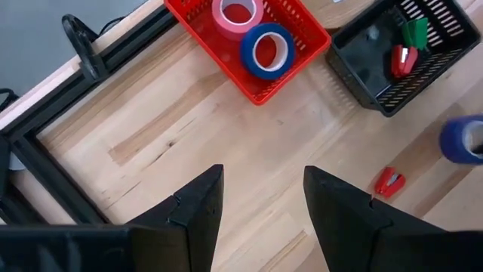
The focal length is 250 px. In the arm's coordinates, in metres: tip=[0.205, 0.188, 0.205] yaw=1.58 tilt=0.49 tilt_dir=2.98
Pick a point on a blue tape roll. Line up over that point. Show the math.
Blue tape roll: pixel (270, 29)
Spot straight below the gripper: (238, 174)
Error right in the image ~ 0.033 m
Error up in the image ~ 0.162 m
Image right, in the arm's axes = (cos(yaw), sin(yaw)) = (cos(1.58), sin(1.58)) = (-0.009, 1.000)
Image up, in the arm's axes = (-sin(yaw), cos(yaw)) = (-1.000, -0.009)
Move = error right * image right + error up * image up = 0.033 * (-0.009, 1.000) + 0.162 * (-1.000, -0.009) = (-0.162, 0.032) m
Target = tip + move = (0.205, 0.188) + (-0.162, 0.032) = (0.043, 0.220) m
Length of the move = sqrt((-0.162)**2 + 0.032**2) = 0.165 m
Already lined up (within 0.02 m)? 0.165 >= 0.02, so no
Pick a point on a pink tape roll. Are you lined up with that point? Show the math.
Pink tape roll: pixel (234, 30)
Spot straight below the gripper: (238, 174)
Error right in the image ~ -0.007 m
Error up in the image ~ 0.169 m
Image right, in the arm's axes = (cos(yaw), sin(yaw)) = (cos(1.58), sin(1.58)) = (-0.009, 1.000)
Image up, in the arm's axes = (-sin(yaw), cos(yaw)) = (-1.000, -0.009)
Move = error right * image right + error up * image up = -0.007 * (-0.009, 1.000) + 0.169 * (-1.000, -0.009) = (-0.169, -0.009) m
Target = tip + move = (0.205, 0.188) + (-0.169, -0.009) = (0.036, 0.179) m
Length of the move = sqrt((-0.169)**2 + (-0.009)**2) = 0.169 m
Lined up (within 0.02 m)? 0.169 >= 0.02, so no
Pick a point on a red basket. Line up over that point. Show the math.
Red basket: pixel (285, 12)
Spot straight below the gripper: (238, 174)
Error right in the image ~ 0.053 m
Error up in the image ~ 0.190 m
Image right, in the arm's axes = (cos(yaw), sin(yaw)) = (cos(1.58), sin(1.58)) = (-0.009, 1.000)
Image up, in the arm's axes = (-sin(yaw), cos(yaw)) = (-1.000, -0.009)
Move = error right * image right + error up * image up = 0.053 * (-0.009, 1.000) + 0.190 * (-1.000, -0.009) = (-0.190, 0.051) m
Target = tip + move = (0.205, 0.188) + (-0.190, 0.051) = (0.015, 0.239) m
Length of the move = sqrt((-0.190)**2 + 0.051**2) = 0.197 m
Already lined up (within 0.02 m)? 0.197 >= 0.02, so no
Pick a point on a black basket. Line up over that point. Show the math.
Black basket: pixel (359, 54)
Spot straight below the gripper: (238, 174)
Error right in the image ~ 0.161 m
Error up in the image ~ 0.158 m
Image right, in the arm's axes = (cos(yaw), sin(yaw)) = (cos(1.58), sin(1.58)) = (-0.009, 1.000)
Image up, in the arm's axes = (-sin(yaw), cos(yaw)) = (-1.000, -0.009)
Move = error right * image right + error up * image up = 0.161 * (-0.009, 1.000) + 0.158 * (-1.000, -0.009) = (-0.159, 0.160) m
Target = tip + move = (0.205, 0.188) + (-0.159, 0.160) = (0.046, 0.348) m
Length of the move = sqrt((-0.159)**2 + 0.160**2) = 0.226 m
Already lined up (within 0.02 m)? 0.226 >= 0.02, so no
